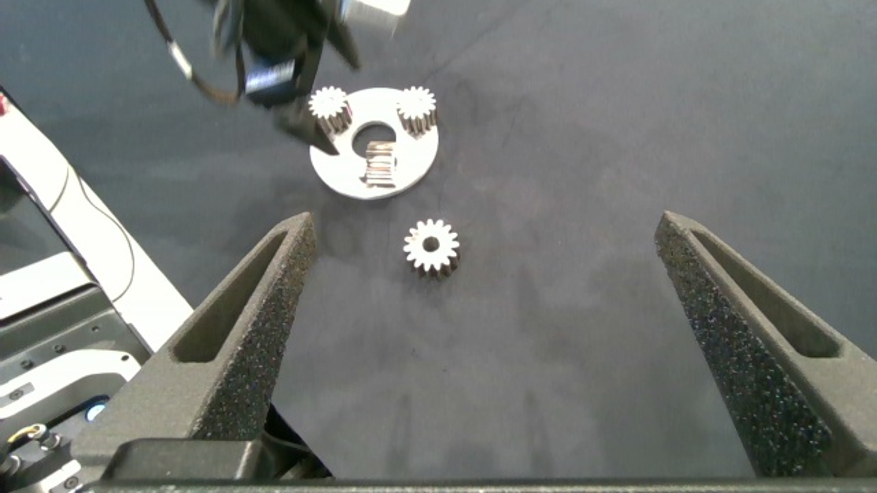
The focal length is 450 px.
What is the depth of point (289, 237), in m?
0.109
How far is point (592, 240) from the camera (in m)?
0.423
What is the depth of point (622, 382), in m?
0.377
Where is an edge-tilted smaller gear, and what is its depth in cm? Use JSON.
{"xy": [330, 108], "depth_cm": 45.2}
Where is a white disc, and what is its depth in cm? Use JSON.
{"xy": [339, 169], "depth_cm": 46.3}
